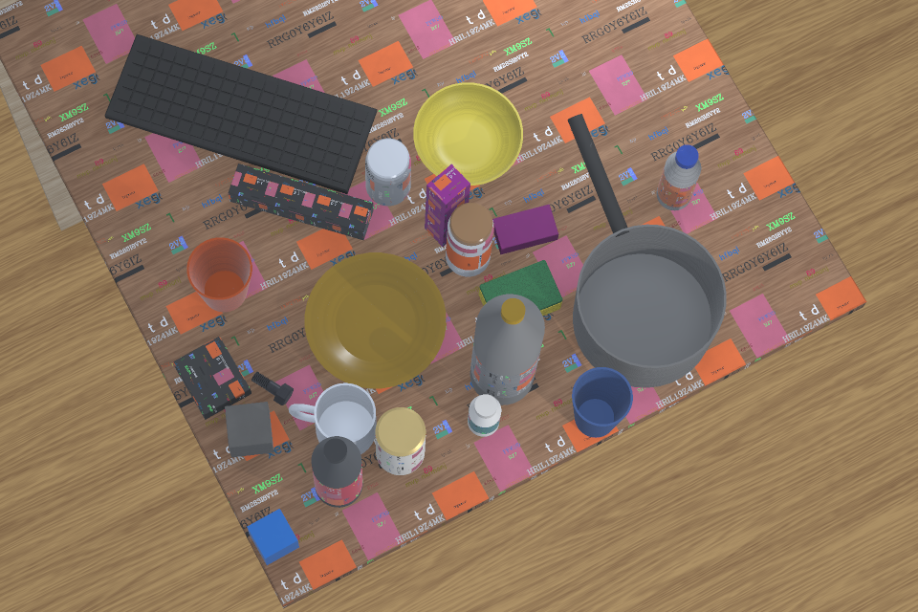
In camera coordinates, the mug at (341, 415) has a depth of 324 cm.
The depth at pixel (757, 378) is 425 cm.
The real-world distance between the bottle at (679, 178) and the mug at (341, 415) is approximately 56 cm.
